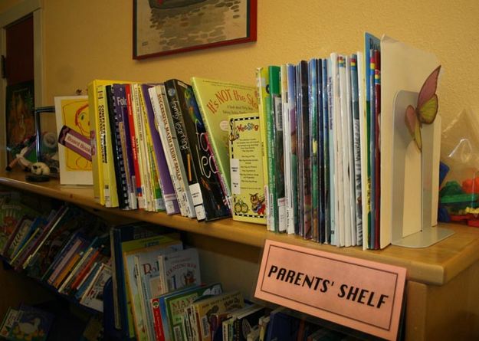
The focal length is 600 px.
Compare the depth of the blue book at [370, 129] and the black book at [195, 153]; which is closer to the camera?
Options: the blue book | the black book
the blue book

From this vantage point, how far off is the children's book at [356, 146]?
Options: 0.343 meters | 1.410 meters | 0.550 meters | 0.881 meters
0.881 meters

Please report the distance between the lens and the white book at [337, 152].
Options: 0.892 meters | 1.518 meters | 0.524 meters | 2.583 meters
0.892 meters

The black book at [195, 153], length end to end?
Options: 0.143 meters | 0.264 meters
0.264 meters

